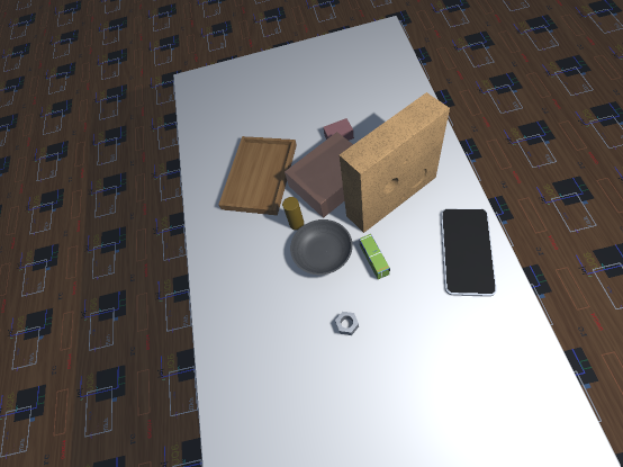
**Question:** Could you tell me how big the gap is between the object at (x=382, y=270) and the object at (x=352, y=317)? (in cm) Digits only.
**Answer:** 7.4

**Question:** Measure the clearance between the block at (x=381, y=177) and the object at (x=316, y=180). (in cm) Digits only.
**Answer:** 2.6

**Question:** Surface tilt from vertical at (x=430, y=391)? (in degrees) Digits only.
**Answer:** 90

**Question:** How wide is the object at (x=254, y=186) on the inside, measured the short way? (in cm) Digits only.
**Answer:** 10.2

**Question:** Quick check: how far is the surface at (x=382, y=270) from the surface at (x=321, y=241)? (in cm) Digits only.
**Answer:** 12.8

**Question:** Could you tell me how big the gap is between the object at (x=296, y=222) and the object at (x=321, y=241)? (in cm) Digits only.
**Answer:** 1.0

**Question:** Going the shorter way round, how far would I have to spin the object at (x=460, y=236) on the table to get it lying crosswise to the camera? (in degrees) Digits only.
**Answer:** 85

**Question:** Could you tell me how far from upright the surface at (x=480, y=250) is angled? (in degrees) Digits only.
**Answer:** 90

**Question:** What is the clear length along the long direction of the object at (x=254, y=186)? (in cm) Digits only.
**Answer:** 15.7

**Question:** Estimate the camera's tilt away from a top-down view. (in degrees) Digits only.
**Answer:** 31

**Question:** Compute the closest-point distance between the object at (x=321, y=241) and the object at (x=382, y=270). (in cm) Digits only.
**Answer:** 1.2

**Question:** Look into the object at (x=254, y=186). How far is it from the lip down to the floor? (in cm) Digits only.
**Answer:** 1.1

